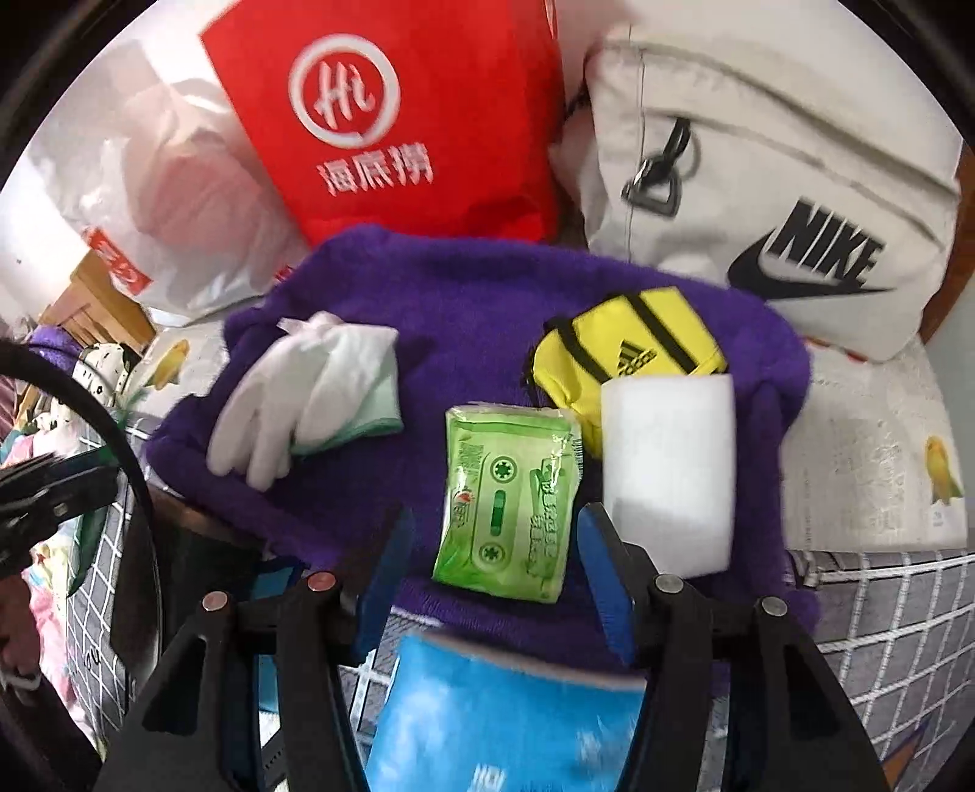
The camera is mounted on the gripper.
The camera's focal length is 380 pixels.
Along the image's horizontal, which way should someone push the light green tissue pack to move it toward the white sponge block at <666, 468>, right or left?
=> right
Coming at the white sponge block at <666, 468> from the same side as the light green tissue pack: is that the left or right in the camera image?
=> left
